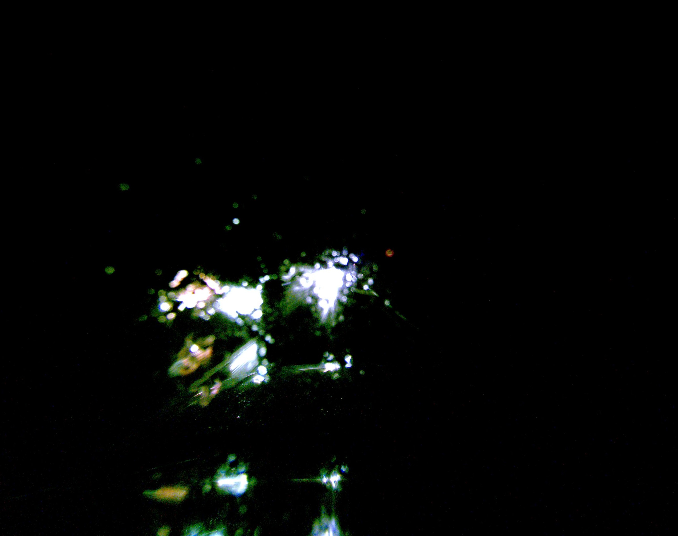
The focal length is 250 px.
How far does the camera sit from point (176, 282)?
42366 mm

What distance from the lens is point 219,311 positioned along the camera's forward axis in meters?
7.35

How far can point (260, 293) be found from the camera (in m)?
7.89

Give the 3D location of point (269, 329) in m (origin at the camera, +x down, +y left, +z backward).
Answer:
(1.65, 1.98, -6.74)

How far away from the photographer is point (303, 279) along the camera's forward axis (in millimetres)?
35174

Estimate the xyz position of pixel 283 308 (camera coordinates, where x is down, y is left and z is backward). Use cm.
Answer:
(156, 226, -949)

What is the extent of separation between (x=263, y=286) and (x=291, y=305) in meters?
2.34

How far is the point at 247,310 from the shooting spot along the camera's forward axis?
7511 millimetres

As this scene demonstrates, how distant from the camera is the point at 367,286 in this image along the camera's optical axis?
2028cm

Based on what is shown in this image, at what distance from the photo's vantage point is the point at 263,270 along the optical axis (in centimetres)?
947

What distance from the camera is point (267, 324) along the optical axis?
672cm

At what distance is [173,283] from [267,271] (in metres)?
38.3

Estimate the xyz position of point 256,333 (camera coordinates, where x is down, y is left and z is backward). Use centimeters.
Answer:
(156, 206, -601)

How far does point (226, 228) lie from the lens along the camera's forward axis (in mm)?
53841
